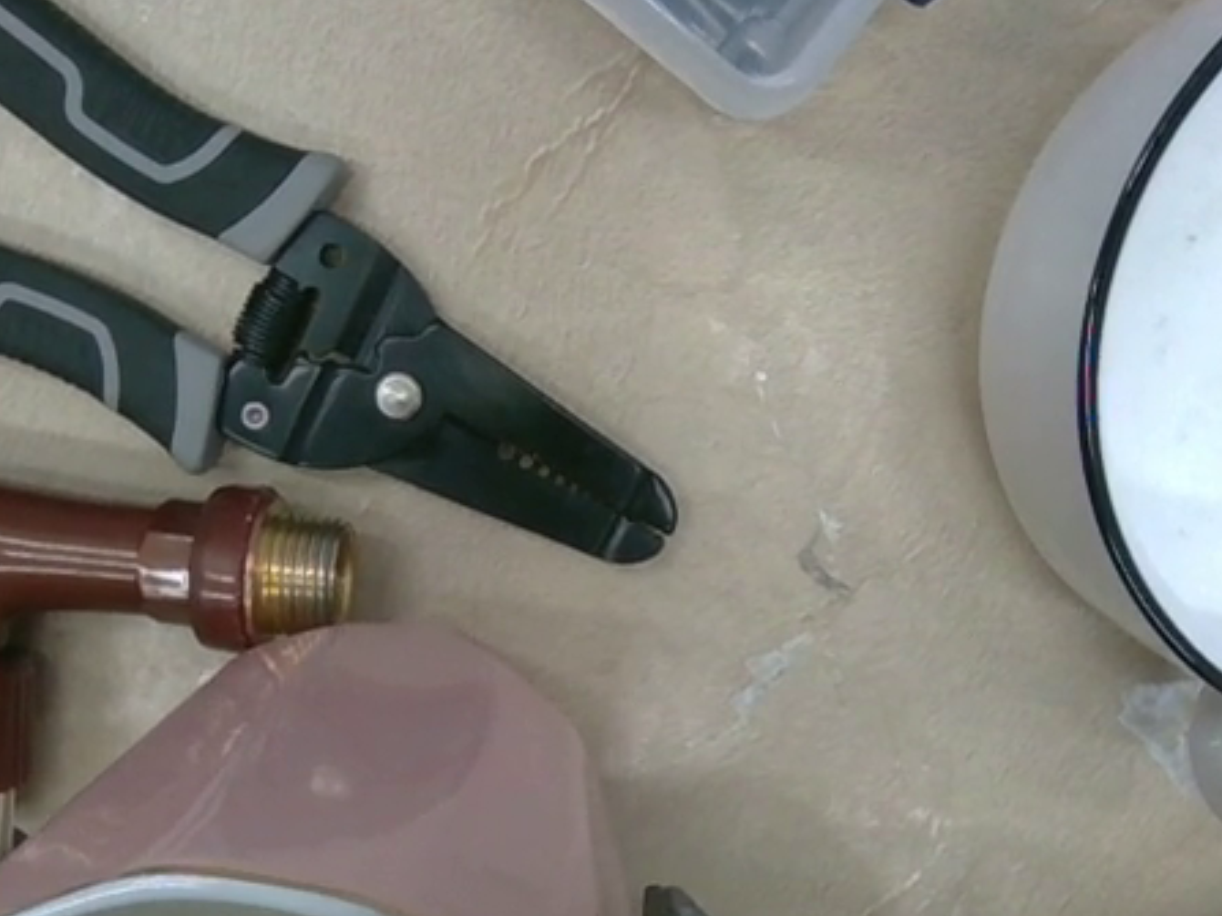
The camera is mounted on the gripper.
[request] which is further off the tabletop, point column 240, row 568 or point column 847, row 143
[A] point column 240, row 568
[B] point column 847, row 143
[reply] A
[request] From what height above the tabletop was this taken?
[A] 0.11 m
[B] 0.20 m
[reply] B
